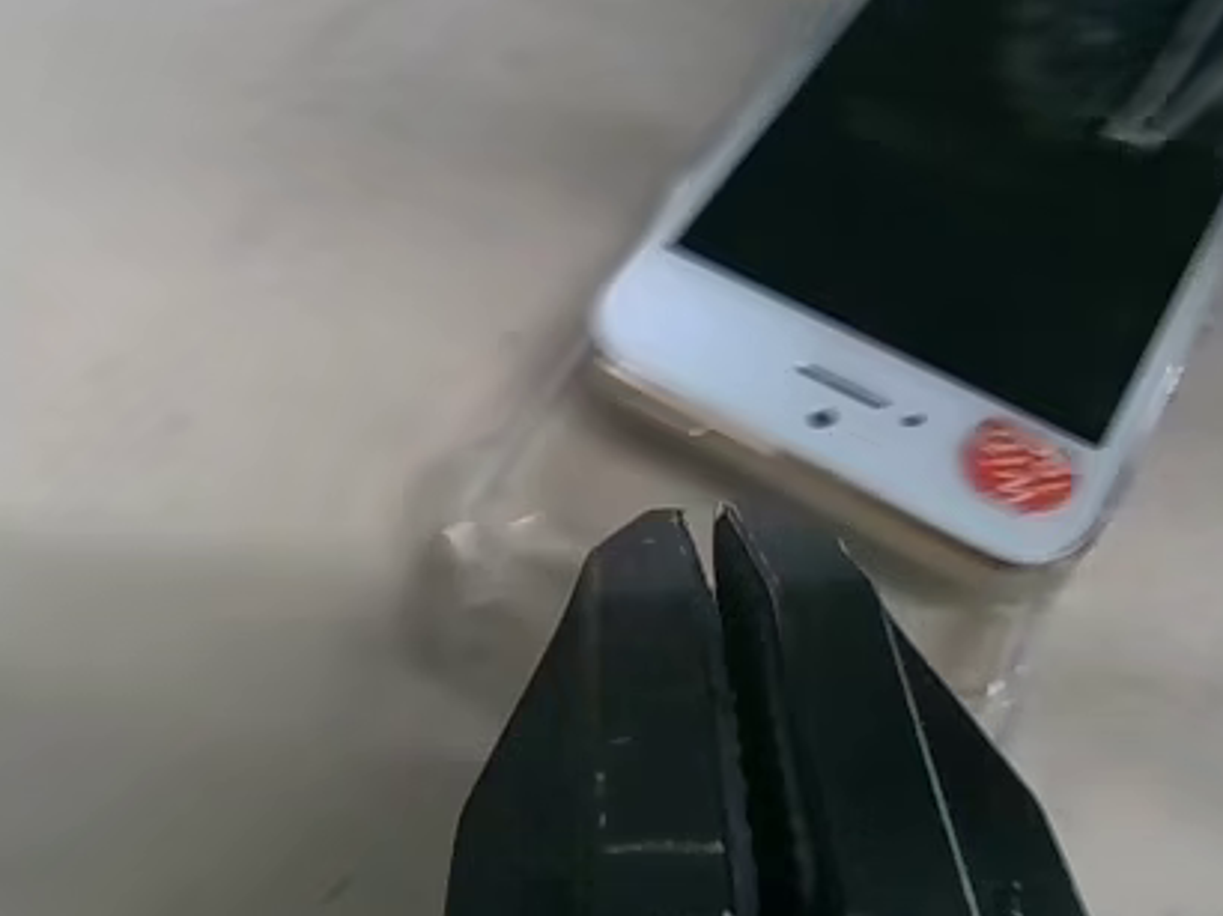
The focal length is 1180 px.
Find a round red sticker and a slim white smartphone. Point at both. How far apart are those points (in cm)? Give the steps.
Round red sticker: at (1021, 472), depth: about 11.7 cm
Slim white smartphone: at (935, 308), depth: about 12.8 cm
Gap across the image: about 1.9 cm
Depth gap = 12.8 - 11.7 = 1.1 cm
Distance = sqrt(gap across the image^2 + depth gap^2) = sqrt(1.9^2 + 1.1^2) = 2.2 cm
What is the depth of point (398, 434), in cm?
13.6
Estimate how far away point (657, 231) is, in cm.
13.4
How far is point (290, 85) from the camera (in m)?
0.165
